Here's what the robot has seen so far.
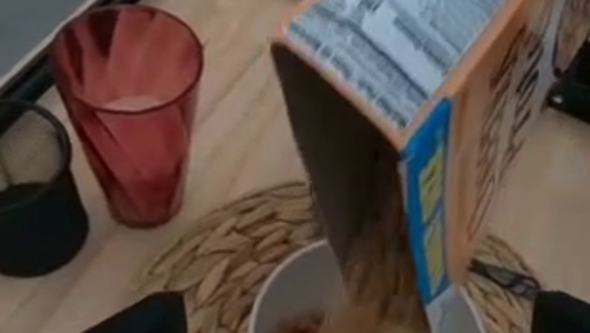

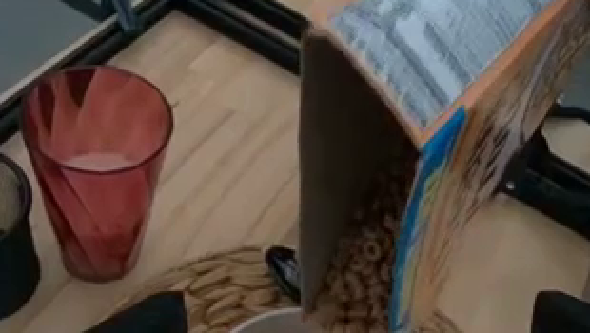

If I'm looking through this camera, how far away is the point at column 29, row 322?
450 mm
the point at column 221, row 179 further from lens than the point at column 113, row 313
yes
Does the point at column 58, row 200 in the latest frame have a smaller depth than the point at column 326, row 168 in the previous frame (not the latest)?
no
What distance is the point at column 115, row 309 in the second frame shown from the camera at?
472 mm
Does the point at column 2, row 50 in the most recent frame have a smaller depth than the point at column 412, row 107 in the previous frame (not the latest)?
no
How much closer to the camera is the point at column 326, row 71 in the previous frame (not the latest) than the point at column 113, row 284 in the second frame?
293 mm
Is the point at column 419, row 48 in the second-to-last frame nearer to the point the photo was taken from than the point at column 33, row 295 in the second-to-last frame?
yes
